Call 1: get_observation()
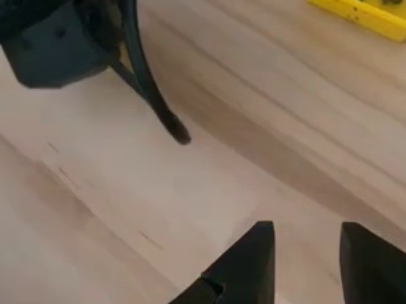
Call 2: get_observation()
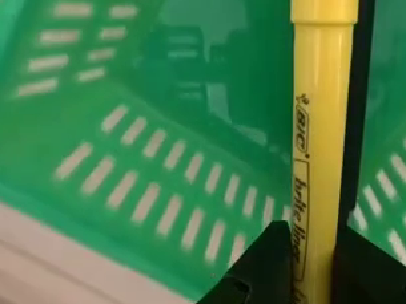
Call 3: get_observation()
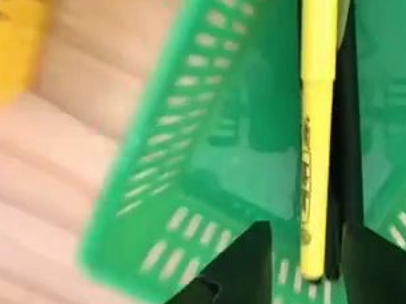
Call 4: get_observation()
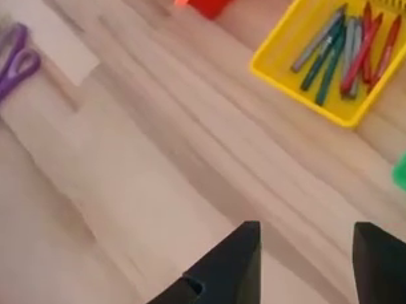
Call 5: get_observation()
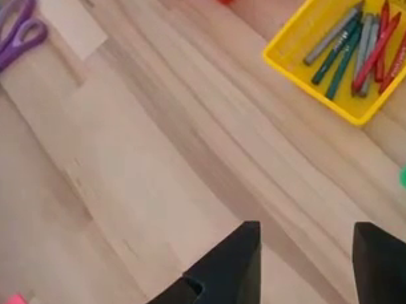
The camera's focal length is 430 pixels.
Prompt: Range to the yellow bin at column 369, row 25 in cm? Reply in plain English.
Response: Estimated at 40.3 cm.

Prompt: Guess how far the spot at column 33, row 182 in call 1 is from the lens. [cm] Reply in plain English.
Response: Estimated at 39.3 cm.

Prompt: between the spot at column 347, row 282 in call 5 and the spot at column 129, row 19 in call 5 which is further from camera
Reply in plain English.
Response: The spot at column 129, row 19 in call 5 is further.

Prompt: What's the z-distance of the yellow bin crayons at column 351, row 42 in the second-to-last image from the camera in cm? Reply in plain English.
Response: Approximately 40.8 cm.

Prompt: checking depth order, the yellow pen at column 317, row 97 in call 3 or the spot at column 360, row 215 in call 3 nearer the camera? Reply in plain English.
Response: It looks like the yellow pen at column 317, row 97 in call 3 is nearer.

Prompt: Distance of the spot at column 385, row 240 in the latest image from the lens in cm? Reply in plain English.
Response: It's 8.7 cm away.

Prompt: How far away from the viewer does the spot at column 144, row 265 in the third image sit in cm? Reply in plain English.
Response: It's about 15.3 cm away.

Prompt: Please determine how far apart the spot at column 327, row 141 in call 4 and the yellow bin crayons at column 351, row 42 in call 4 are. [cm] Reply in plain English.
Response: Around 10.1 cm.

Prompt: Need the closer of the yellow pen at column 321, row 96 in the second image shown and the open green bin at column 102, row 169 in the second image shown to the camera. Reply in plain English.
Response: The nearer one is the yellow pen.

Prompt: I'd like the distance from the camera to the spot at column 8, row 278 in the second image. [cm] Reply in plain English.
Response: Looks like 18.7 cm.

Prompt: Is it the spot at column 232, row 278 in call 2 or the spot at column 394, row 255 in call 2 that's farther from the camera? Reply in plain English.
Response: I think the spot at column 394, row 255 in call 2.

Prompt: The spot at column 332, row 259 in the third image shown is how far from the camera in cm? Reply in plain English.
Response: The camera is 16.6 cm from the spot at column 332, row 259 in the third image shown.

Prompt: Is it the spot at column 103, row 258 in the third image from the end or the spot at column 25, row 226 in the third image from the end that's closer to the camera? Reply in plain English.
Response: The spot at column 103, row 258 in the third image from the end is in front.

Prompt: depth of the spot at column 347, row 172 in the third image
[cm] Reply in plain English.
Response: Its depth is about 16.0 cm.

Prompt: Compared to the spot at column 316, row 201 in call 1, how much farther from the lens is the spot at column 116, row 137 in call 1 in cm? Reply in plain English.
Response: 6.1 cm farther.

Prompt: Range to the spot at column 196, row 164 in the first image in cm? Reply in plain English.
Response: Estimated at 35.0 cm.

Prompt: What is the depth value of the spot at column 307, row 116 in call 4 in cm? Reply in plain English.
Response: The depth is 41.4 cm.

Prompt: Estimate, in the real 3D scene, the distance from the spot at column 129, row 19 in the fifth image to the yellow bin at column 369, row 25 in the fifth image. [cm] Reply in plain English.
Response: About 27.3 cm.

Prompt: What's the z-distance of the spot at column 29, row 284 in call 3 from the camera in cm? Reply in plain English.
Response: The camera is 22.3 cm from the spot at column 29, row 284 in call 3.

